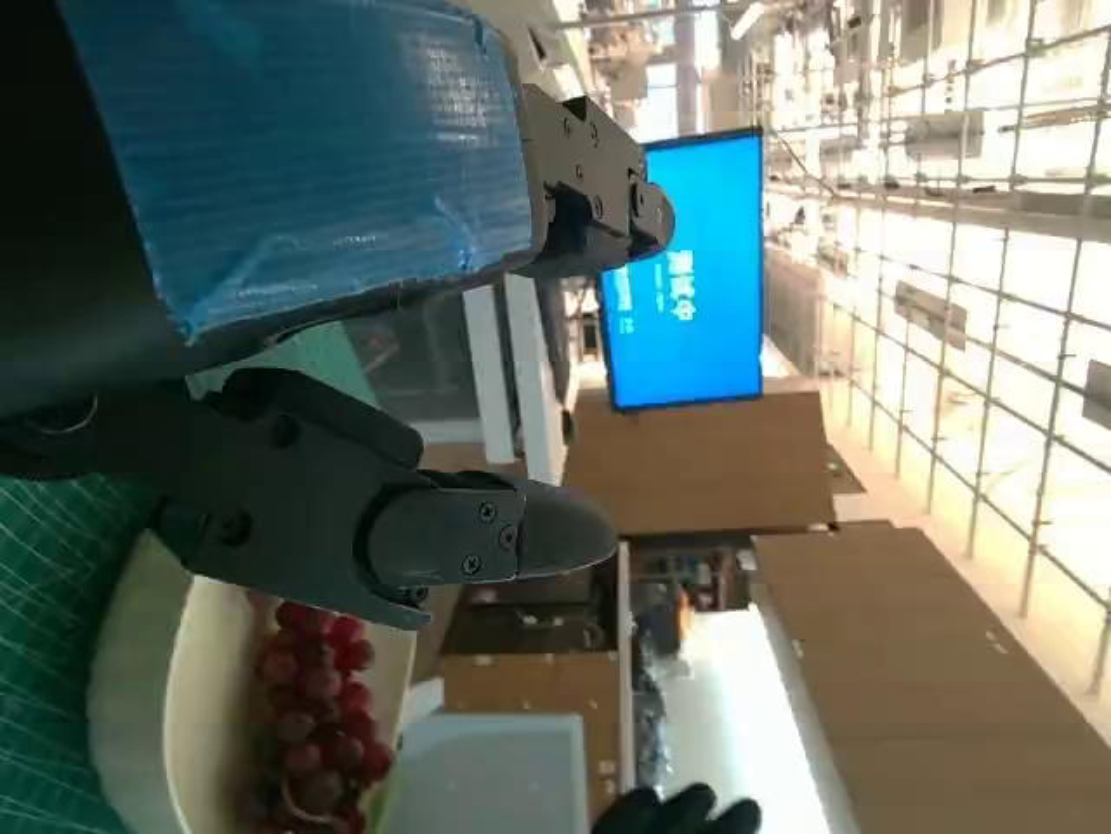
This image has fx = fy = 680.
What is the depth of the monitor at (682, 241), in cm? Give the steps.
True size ≈ 56.1 cm
Endpoints: (682, 139), (682, 403)
Apparent size = 403 - 139 = 264 px
Distance from the camera = focal length * true size / apparent size = 680 * 56.1 / 264 = 144.5 cm
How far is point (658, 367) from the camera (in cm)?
154.2
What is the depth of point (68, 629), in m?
0.251
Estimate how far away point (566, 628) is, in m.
3.037
